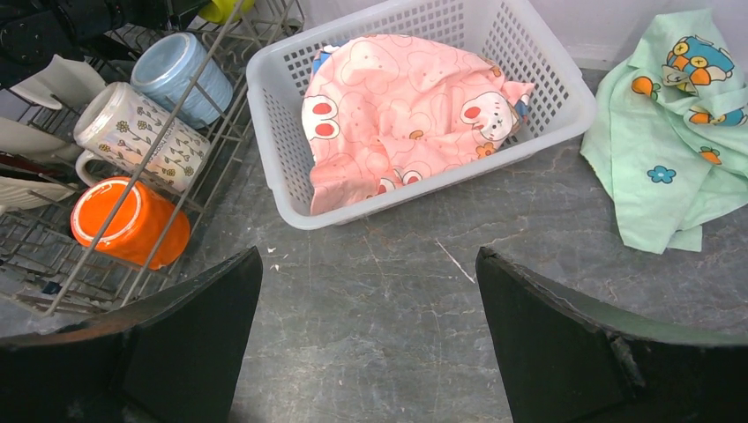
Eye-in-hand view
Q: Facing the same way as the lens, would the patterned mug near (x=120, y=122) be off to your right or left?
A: Left.
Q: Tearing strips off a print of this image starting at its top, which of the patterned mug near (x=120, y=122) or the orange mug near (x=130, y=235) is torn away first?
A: The patterned mug.
